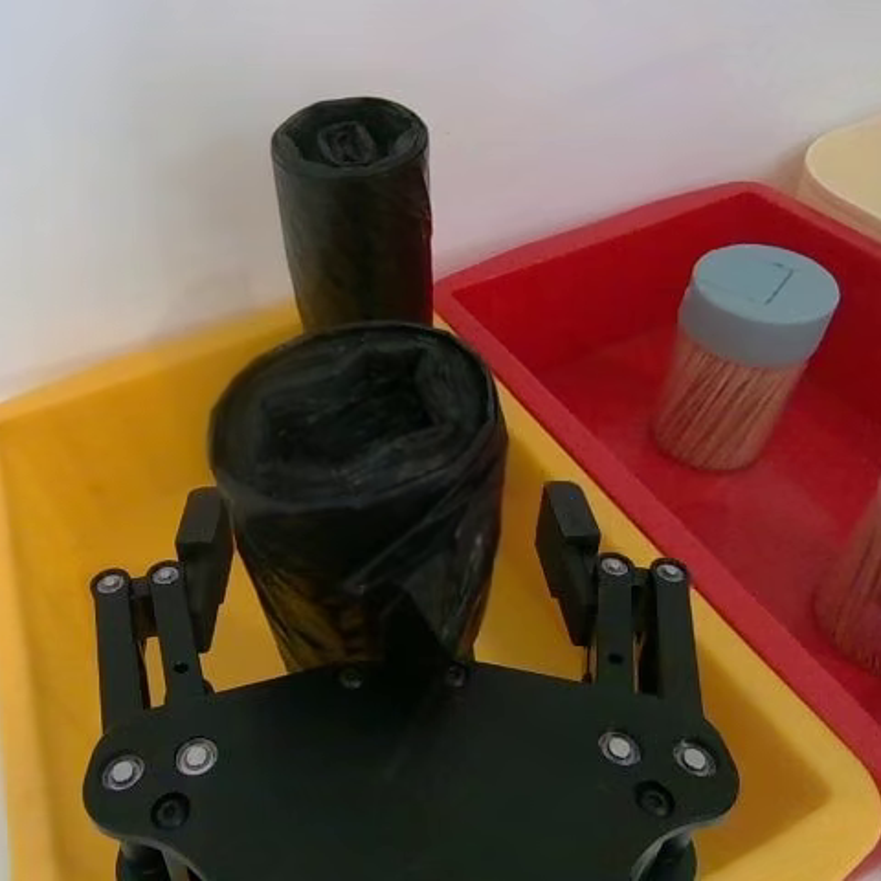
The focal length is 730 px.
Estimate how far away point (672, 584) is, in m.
0.146
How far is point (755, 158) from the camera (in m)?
0.367
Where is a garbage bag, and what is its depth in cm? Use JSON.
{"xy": [360, 494], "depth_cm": 10.9}
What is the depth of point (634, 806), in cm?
9.7
